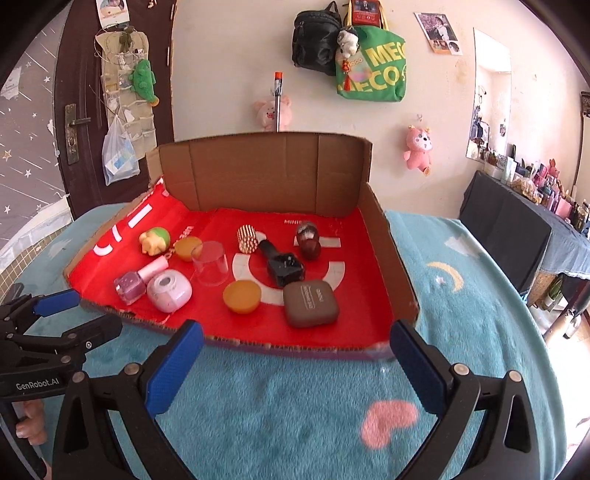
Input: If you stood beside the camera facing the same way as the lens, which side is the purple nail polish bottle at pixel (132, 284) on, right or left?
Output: left
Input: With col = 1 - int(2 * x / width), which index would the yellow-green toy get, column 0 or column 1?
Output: column 1
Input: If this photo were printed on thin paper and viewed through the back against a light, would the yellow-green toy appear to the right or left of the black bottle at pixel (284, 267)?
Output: right
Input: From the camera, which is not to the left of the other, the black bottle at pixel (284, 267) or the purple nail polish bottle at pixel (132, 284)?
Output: the black bottle
